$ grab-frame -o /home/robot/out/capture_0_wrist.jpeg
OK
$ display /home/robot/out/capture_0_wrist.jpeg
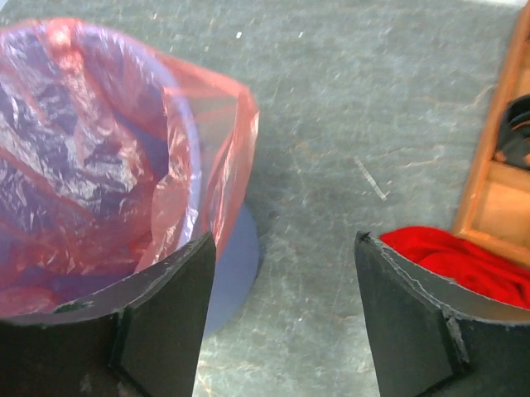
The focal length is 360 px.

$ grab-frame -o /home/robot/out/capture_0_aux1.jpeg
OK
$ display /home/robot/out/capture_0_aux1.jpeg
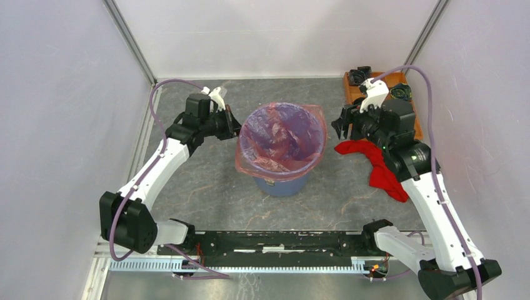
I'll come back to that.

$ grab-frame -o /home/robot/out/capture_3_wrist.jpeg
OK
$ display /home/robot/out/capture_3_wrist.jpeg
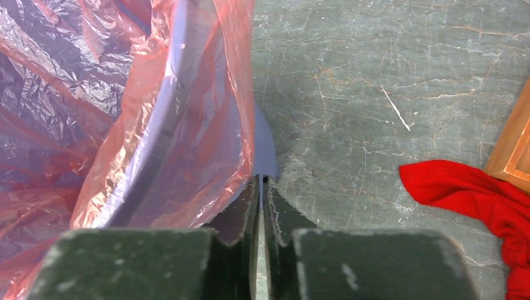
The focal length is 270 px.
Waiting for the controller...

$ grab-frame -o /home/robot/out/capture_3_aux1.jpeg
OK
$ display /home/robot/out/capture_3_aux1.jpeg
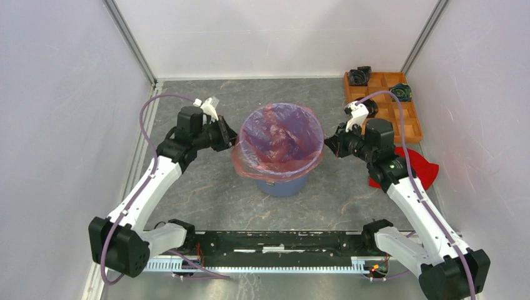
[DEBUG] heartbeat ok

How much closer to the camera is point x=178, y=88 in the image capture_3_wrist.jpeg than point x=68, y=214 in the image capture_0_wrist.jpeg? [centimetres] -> 20.4 cm
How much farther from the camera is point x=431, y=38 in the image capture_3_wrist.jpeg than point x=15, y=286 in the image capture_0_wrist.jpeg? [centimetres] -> 4.9 cm
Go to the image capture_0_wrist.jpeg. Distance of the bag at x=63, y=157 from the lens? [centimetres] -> around 28.6 cm
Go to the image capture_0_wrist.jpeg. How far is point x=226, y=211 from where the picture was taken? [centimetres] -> around 19.6 cm
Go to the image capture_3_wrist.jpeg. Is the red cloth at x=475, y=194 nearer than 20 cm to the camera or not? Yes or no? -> no
